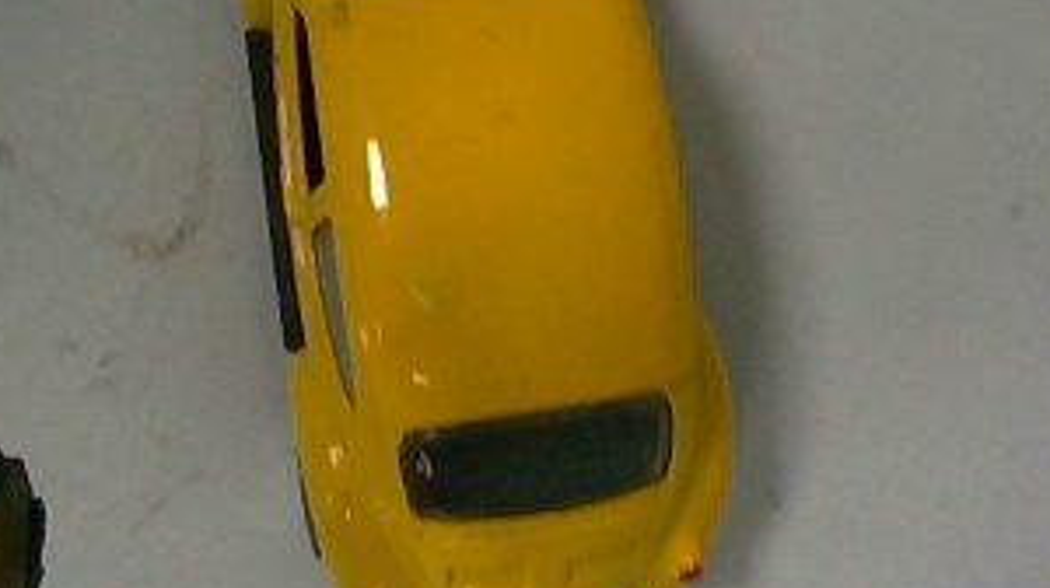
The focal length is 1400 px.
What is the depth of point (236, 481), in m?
0.161
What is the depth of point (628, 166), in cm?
13.5
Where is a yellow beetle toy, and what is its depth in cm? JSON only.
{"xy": [470, 208], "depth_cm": 13.1}
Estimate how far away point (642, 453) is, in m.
0.132
